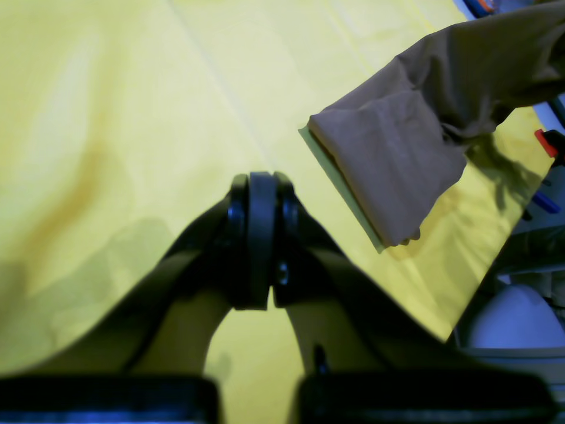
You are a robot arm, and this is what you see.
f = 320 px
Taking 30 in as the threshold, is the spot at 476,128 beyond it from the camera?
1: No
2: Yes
1: No
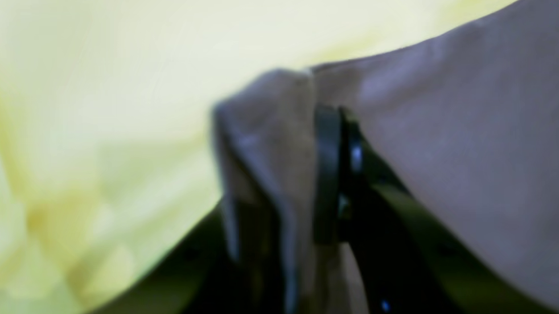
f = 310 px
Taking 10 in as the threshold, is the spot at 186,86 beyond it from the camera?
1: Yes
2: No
2: No
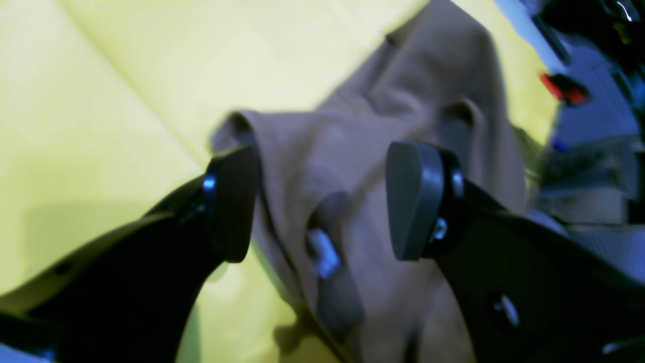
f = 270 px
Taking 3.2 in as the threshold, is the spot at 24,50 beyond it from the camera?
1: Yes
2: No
1: Yes
